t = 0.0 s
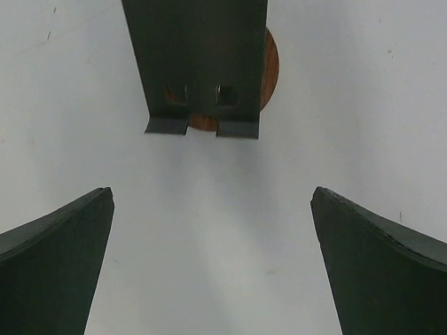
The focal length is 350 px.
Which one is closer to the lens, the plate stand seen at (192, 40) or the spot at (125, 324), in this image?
the plate stand seen at (192, 40)
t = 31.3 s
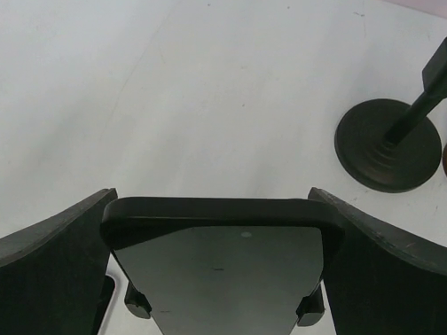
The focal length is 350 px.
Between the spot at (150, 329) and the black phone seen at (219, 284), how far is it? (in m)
0.250m
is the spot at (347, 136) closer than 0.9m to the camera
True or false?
true
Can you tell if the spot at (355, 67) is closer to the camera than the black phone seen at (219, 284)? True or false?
false
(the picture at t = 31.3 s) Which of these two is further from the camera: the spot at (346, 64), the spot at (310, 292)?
the spot at (346, 64)
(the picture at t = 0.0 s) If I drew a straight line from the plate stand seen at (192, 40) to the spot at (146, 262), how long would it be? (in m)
0.181m
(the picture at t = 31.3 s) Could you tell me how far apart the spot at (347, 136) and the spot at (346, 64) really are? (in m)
0.110m
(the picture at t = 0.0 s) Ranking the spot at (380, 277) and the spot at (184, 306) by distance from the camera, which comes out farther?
the spot at (184, 306)
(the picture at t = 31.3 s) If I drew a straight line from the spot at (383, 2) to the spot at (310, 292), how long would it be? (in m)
0.474m
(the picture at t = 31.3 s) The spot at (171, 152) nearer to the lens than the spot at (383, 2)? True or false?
true
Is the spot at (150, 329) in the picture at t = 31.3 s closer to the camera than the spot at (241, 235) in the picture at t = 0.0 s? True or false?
false
